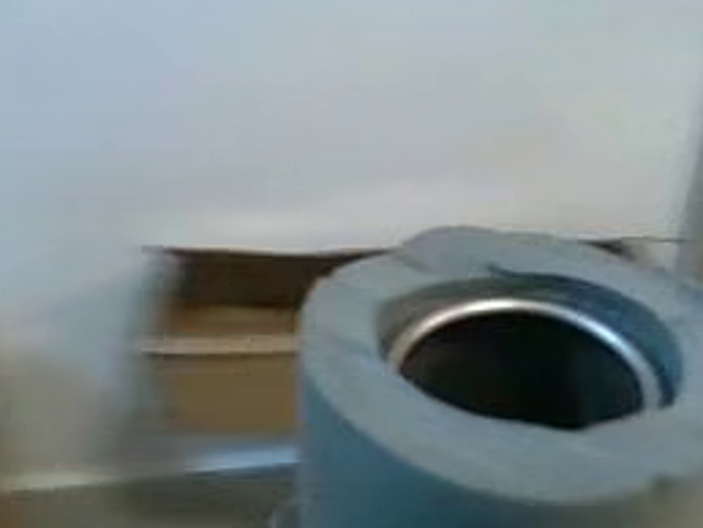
**How far does the spot at pixel column 598, row 112 lie from the point of view of this shot?
Options: 57.6 cm | 37.6 cm | 88.3 cm | 24.5 cm**
88.3 cm

**Depth estimate for the spot at pixel column 156, row 276, please.
Options: 162.7 cm | 89.3 cm**
89.3 cm

**Please compute the straight-line distance between the spot at pixel column 64, row 273 and the spot at pixel column 598, row 112.
Options: 44.1 cm | 84.1 cm**
44.1 cm

**What is the distance between the camera and the spot at pixel column 407, row 44?
Options: 131.1 cm | 326.1 cm | 206.7 cm | 83.1 cm**
83.1 cm

**camera to the spot at pixel column 64, row 273 distance pls
Options: 61.5 cm | 88.1 cm**
88.1 cm

**Along the viewing direction, how far away is the spot at pixel column 55, row 118?
Options: 28.2 cm | 81.5 cm | 47.9 cm**
81.5 cm

**Depth to the spot at pixel column 649, row 107, please.
Options: 21.4 cm | 89.0 cm | 181.8 cm | 43.6 cm**
89.0 cm

